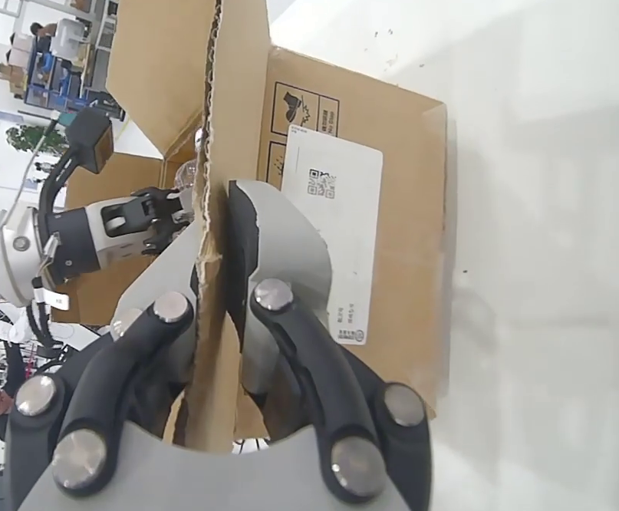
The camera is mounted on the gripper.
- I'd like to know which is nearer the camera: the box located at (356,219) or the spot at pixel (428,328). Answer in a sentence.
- In the comparison between the box located at (356,219) and the spot at pixel (428,328), the closer to the camera is the box located at (356,219).
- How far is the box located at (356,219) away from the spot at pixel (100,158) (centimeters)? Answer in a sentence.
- distance from the box located at (356,219) to the spot at pixel (100,158) is roughly 25.0 centimeters
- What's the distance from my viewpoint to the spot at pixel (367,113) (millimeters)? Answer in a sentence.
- In this image, the depth of the spot at pixel (367,113) is roughly 238 millimeters.
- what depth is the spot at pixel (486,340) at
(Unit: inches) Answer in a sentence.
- The camera is separated from the spot at pixel (486,340) by 11.5 inches.
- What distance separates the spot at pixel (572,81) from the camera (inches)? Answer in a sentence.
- The distance between the lens and the spot at pixel (572,81) is 10.0 inches.
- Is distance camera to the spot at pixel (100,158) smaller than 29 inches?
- yep
